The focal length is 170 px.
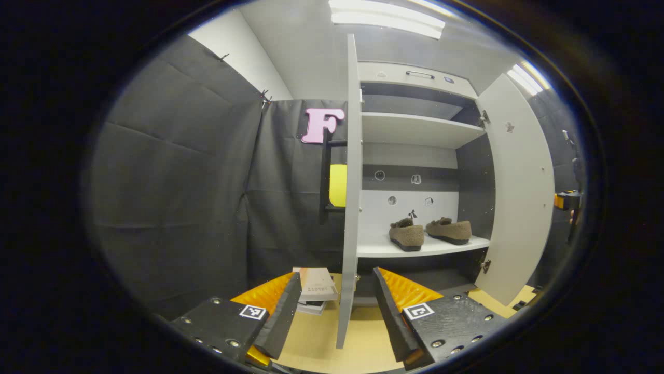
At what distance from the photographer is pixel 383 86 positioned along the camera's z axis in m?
0.48

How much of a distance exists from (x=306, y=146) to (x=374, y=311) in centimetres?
102.5

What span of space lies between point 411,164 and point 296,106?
3.160 feet

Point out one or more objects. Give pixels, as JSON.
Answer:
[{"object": "wooden tabletop", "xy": [321, 337]}]

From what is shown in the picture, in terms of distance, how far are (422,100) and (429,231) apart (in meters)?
0.60

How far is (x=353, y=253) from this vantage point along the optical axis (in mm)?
170

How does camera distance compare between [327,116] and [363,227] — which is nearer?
[363,227]

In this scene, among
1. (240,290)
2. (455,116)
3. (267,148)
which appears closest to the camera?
(455,116)

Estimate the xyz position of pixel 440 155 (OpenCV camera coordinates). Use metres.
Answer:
(0.512, -0.185, 0.644)

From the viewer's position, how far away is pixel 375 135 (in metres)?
0.63

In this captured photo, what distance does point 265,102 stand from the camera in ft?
3.68

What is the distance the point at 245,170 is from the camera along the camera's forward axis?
36.52 inches

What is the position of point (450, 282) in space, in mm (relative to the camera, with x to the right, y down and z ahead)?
(404, 357, 372)

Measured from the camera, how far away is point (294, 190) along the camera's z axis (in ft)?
3.11

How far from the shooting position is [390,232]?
53.9 centimetres

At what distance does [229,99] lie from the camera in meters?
0.74

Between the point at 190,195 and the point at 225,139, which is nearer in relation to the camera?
the point at 190,195

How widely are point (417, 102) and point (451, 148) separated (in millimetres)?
304
